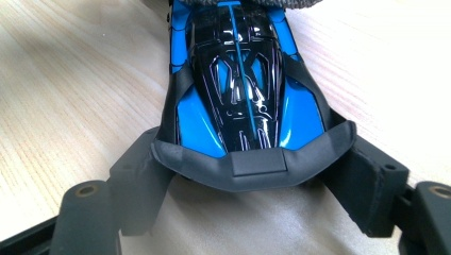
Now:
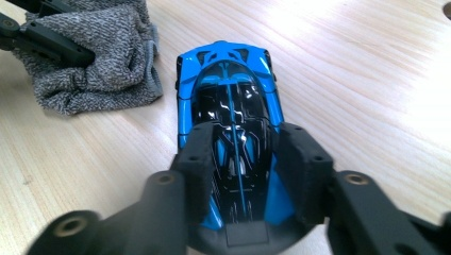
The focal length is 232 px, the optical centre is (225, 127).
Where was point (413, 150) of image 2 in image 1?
[447, 95]
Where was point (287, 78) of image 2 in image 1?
[296, 23]
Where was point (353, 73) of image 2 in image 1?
[371, 18]
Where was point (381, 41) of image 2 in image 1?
out of view
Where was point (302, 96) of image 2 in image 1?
[314, 41]
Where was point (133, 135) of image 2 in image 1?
[116, 83]
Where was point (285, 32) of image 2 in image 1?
out of view
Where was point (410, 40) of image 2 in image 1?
out of view
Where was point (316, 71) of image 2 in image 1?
[329, 16]
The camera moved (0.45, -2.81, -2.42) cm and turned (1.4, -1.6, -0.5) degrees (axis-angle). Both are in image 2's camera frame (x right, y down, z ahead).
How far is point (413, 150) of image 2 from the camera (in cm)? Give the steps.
In image 1: (447, 95)
Lens distortion: small
With the camera's turn undone = (447, 95) rotated by (-1.4, 1.6, 0.5) degrees = (459, 102)
Shift in y = 102 − 150 = -48 px
Pixels from centre = 102 − 127 = -25 px
Depth = (focal length × move down − pixels from centre × move ahead) ÷ shift = (232 × (-2.81) − (-25) × (-2.42)) ÷ (-48) = (-651.92 − 60.5) ÷ (-48) = -712.42 ÷ (-48) = 14.8 cm
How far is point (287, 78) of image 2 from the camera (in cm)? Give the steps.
In image 1: (296, 23)
Lens distortion: small
With the camera's turn undone = (296, 23) rotated by (-1.4, 1.6, 0.5) degrees = (303, 29)
Shift in y = 29 − 78 = -49 px
Pixels from centre = 29 − 127 = -98 px
Depth = (focal length × move down − pixels from centre × move ahead) ÷ shift = (232 × (-2.81) − (-98) × (-2.42)) ÷ (-49) = (-651.92 − 237.16) ÷ (-49) = -889.08 ÷ (-49) = 18.1 cm
